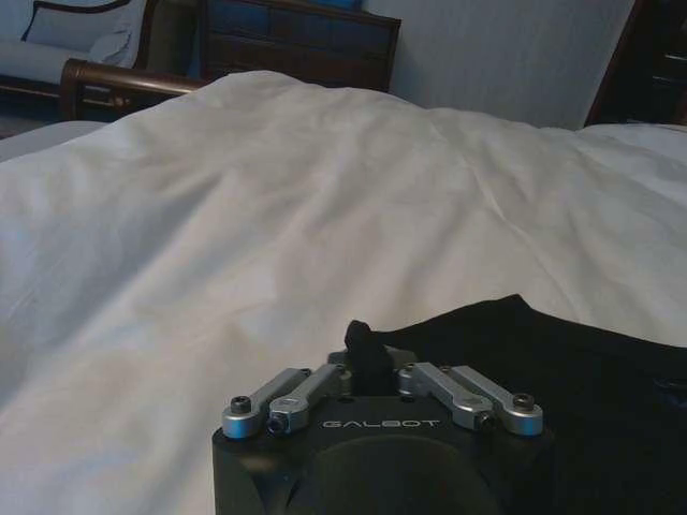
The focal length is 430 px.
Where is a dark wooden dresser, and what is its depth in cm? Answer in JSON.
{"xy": [304, 40], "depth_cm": 244.7}
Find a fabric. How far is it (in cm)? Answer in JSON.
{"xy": [194, 247], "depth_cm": 31.2}
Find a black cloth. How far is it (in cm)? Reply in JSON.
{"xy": [609, 388], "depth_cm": 22.9}
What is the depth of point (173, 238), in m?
0.32
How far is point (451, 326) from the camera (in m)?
0.26
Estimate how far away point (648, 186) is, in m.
0.73
